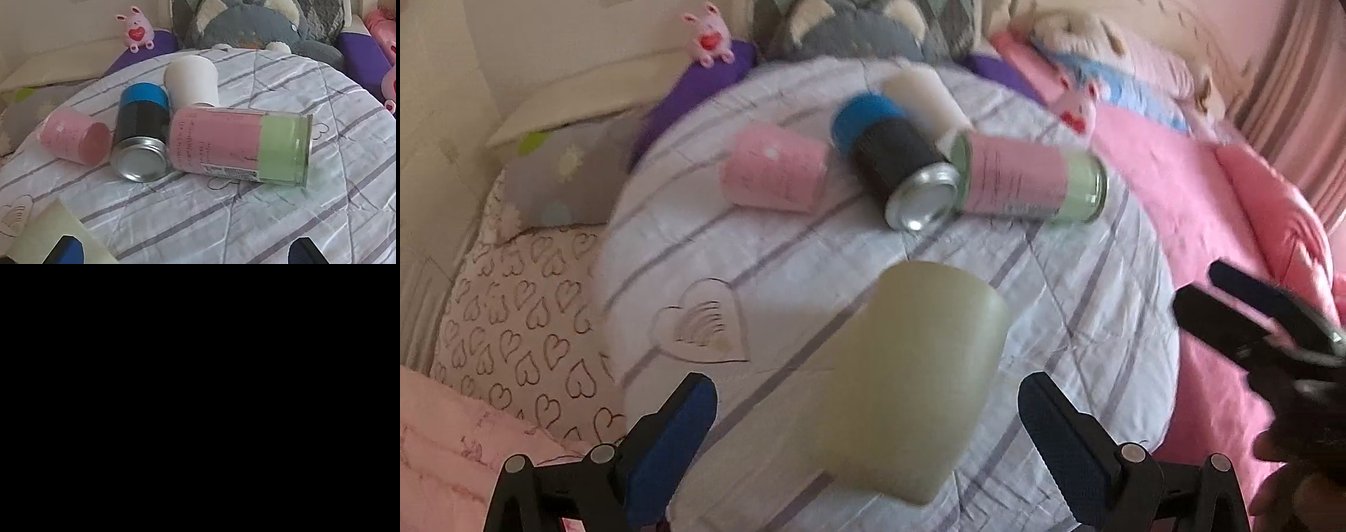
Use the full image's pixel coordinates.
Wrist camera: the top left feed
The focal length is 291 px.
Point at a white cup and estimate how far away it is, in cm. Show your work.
Location: (192, 80)
Edge pixels: (165, 86), (218, 78)
Span in pixels = √((218 - 165)² + (86 - 78)²) = 54 px
Actual span ≈ 6.6 cm
Depth = focal length · actual span / span in pixels = 291 · 6.6 / 54 = 35.6 cm
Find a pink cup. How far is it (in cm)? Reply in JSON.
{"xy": [74, 134], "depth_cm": 31.5}
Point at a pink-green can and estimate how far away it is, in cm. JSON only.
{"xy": [241, 144], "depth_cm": 24.5}
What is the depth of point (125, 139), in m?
0.275
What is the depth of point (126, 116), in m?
0.302
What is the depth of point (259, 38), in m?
0.854
